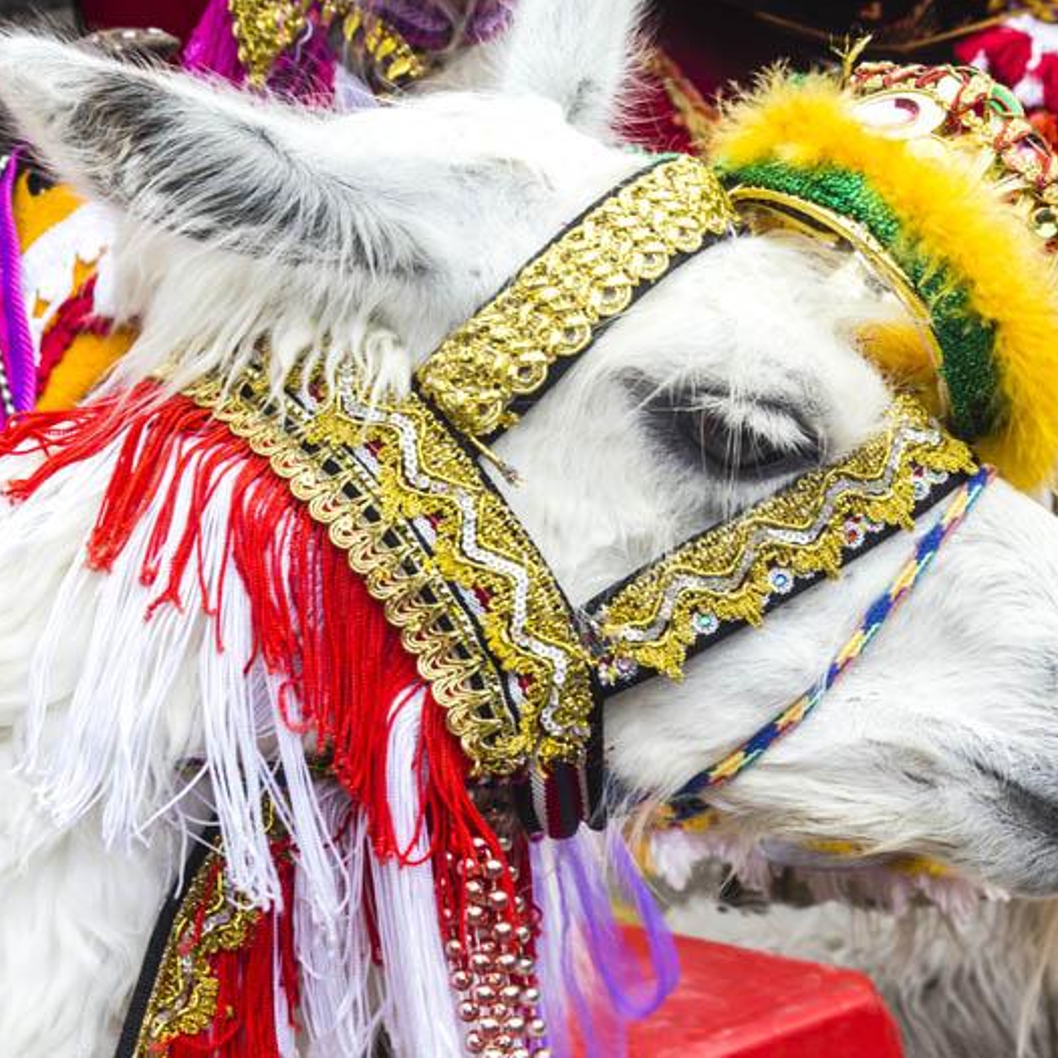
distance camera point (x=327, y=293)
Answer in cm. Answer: 85.7 centimetres
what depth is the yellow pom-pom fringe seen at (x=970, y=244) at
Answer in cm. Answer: 87.2 centimetres
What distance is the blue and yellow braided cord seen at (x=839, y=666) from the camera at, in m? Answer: 0.868 metres
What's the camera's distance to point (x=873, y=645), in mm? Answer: 872 millimetres
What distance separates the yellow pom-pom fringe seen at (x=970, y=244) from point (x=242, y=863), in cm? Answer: 29.5 centimetres
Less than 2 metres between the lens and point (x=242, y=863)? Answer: yep
